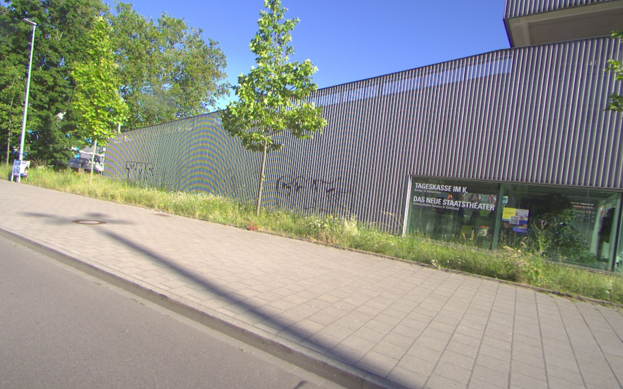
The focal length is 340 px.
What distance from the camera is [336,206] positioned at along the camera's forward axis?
17150 millimetres

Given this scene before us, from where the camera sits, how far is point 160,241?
297 inches

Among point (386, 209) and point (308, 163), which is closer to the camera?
point (386, 209)

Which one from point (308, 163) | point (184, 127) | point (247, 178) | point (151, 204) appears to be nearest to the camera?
point (151, 204)

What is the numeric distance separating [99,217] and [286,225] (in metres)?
5.59

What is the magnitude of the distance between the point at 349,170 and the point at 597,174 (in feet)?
30.5

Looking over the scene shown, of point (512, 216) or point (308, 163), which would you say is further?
point (308, 163)

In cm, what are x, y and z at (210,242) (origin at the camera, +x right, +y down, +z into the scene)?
(-237, 109, 806)

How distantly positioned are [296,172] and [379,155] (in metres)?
4.89

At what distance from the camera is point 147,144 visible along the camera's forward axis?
28.0 m

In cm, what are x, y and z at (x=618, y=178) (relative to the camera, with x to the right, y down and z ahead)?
(982, -48, 1105)

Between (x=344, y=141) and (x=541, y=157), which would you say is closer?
(x=541, y=157)

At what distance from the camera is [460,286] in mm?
6439

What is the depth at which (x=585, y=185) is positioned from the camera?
37.7 feet

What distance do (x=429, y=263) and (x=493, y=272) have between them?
139cm

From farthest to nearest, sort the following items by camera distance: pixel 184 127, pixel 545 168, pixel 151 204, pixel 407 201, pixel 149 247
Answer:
1. pixel 184 127
2. pixel 407 201
3. pixel 151 204
4. pixel 545 168
5. pixel 149 247

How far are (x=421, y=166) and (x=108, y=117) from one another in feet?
57.5

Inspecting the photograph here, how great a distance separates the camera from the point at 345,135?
56.1 feet

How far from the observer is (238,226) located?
11.2 m

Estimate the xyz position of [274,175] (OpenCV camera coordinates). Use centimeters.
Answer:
(-211, -104, 1968)

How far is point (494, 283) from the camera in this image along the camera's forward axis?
6.95 meters

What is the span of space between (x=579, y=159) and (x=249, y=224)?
11.2m

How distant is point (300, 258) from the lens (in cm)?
733
